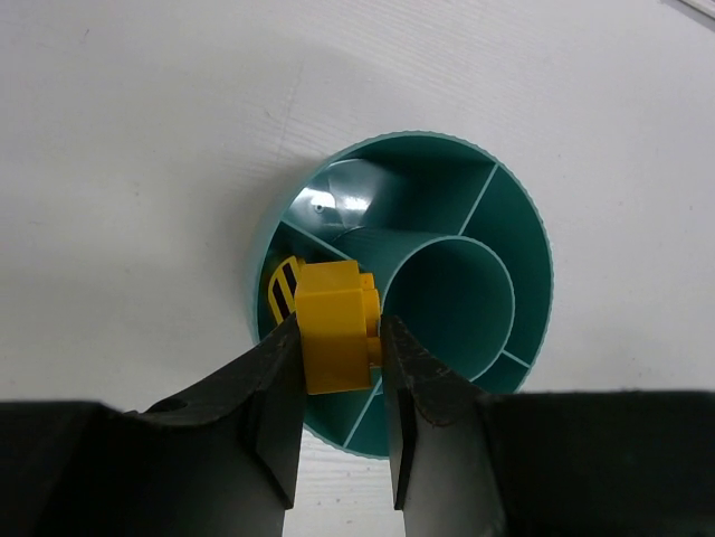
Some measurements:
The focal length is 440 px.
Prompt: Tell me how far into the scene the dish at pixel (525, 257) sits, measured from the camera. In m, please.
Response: 0.23 m

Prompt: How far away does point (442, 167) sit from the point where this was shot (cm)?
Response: 23 cm

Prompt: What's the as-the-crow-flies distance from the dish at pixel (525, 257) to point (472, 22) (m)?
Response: 0.17 m

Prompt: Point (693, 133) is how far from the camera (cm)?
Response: 38 cm

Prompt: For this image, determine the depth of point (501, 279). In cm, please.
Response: 19 cm

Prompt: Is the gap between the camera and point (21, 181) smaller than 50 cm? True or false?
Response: true

